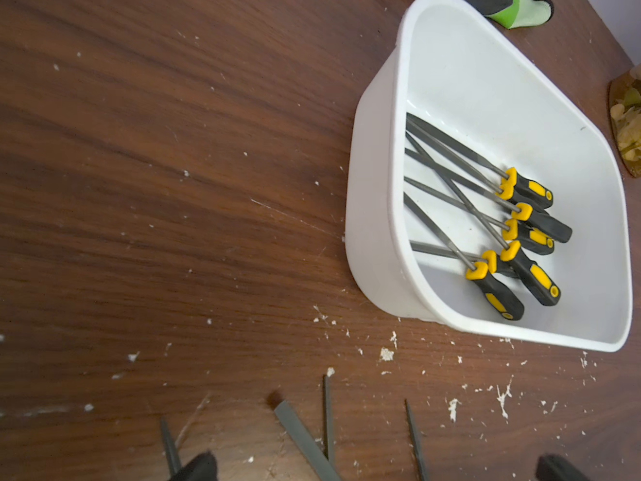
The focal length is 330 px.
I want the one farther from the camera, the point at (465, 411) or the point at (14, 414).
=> I think the point at (465, 411).
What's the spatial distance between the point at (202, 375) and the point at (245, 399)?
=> That's roughly 22 mm.
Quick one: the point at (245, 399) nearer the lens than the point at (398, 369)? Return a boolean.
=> true
